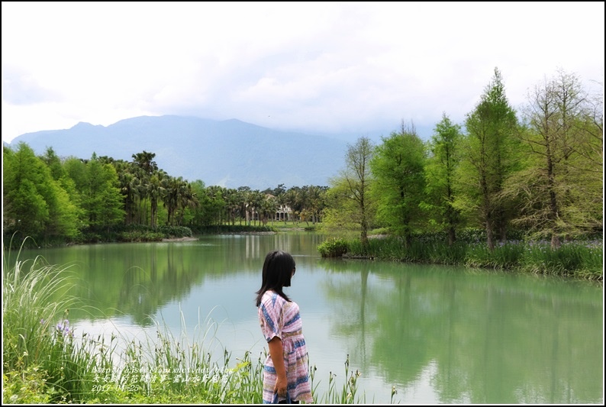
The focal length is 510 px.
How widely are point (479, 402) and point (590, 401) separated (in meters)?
1.39

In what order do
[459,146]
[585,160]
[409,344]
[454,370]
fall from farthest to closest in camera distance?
1. [459,146]
2. [585,160]
3. [409,344]
4. [454,370]

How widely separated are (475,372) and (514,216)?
20963mm

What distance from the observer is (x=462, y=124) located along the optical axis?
26.5m

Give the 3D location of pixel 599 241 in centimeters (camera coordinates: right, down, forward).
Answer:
(1264, 163, 2195)

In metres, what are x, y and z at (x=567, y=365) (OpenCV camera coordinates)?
(4.33, 2.65, 8.43)

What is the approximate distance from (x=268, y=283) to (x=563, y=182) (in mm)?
18369

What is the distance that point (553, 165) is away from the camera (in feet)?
68.9

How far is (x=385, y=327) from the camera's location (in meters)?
11.6

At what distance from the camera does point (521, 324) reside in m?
11.8

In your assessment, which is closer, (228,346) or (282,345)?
(282,345)

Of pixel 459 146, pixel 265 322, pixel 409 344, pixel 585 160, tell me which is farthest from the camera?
pixel 459 146

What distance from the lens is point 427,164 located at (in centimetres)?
2767

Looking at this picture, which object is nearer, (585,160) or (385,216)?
(585,160)

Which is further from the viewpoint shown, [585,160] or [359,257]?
[359,257]

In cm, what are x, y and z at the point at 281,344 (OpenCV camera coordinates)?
(-14, 90, 329)

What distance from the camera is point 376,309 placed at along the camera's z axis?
46.0ft

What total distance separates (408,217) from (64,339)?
23.6 metres

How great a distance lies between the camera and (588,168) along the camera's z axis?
1686 centimetres

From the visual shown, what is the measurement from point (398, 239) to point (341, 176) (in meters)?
4.92

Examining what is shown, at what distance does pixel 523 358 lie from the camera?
29.0 ft

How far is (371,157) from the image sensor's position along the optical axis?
1161 inches

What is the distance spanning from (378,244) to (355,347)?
63.8 ft
